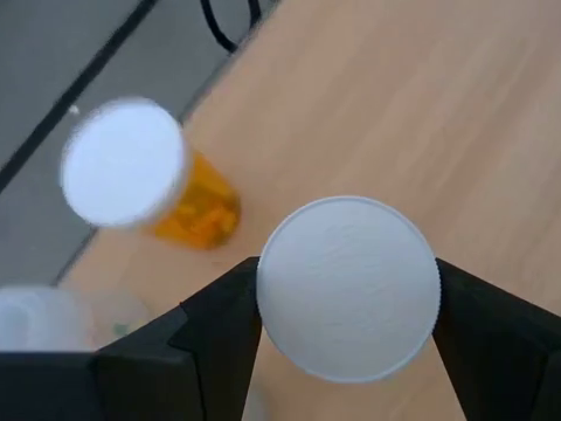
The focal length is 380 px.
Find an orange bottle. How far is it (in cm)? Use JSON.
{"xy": [193, 212], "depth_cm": 14.3}
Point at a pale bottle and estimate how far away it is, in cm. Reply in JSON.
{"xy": [22, 322], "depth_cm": 12.0}
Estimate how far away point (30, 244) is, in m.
1.233
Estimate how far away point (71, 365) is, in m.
0.035
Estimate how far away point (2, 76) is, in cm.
145.6
